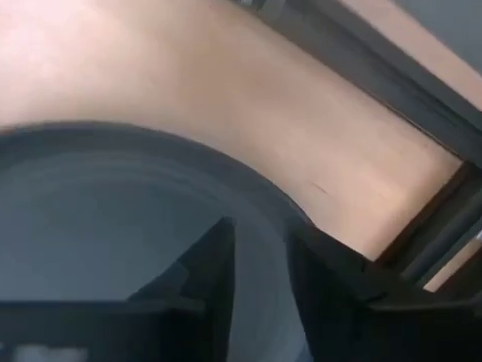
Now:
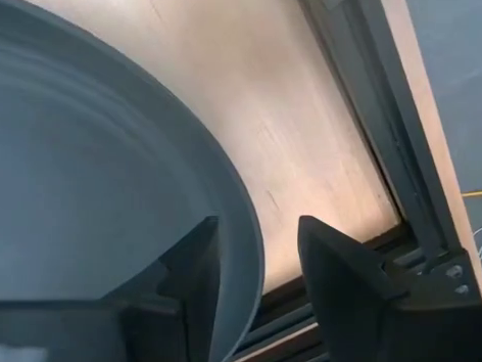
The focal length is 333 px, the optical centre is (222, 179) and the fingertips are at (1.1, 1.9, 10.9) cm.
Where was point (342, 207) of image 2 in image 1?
[396, 173]
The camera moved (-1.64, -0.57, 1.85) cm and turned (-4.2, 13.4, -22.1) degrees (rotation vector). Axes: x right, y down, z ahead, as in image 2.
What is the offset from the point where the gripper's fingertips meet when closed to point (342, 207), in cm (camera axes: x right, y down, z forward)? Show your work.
Same point in image 1: (396, 173)
Lens distortion: small
Without the rotation = (396, 173) rotated by (4.2, -13.4, 22.1) degrees = (303, 197)
Disparity in x = 303 - 342 = -39 px
Pixels from centre = 303 - 222 = 81 px
Depth = (focal length * move right - pixels from centre * move ahead) / disparity = (333 * (-1.64) - 81 * 1.85) / (-39) = (-546.12 - 149.85) / (-39) = -695.97 / (-39) = 17.8 cm
Right of the camera = (x - centre x) * depth / focal length = (342 - 222) * 17.8 / 333 = 6.4 cm
Down from the camera = (y - centre y) * depth / focal length = (207 - 179) * 17.8 / 333 = 1.5 cm
Offset = (right, down, depth) - fingertips = (6.4, 1.5, 17.8) - (1.1, 1.9, 10.9) = (5.3, -0.4, 6.9) cm
Between the fingers? no
